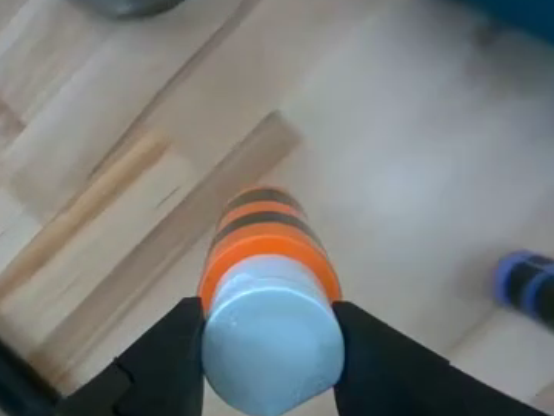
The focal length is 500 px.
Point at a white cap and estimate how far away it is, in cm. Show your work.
Position in the image: (271, 336)
Edge pixels: (232, 269), (299, 402)
Span in the image = sqrt((299 - 232)^2 + (402 - 269)^2) = 149 px
Real span ≈ 2.8 cm
Depth = focal length * real span / span in the image = 500 * 2.8 / 149 = 9.4 cm
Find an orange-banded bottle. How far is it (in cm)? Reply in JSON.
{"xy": [268, 290], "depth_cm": 8.9}
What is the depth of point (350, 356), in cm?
8.9
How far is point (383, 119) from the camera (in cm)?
26.0
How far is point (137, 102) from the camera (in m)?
0.264
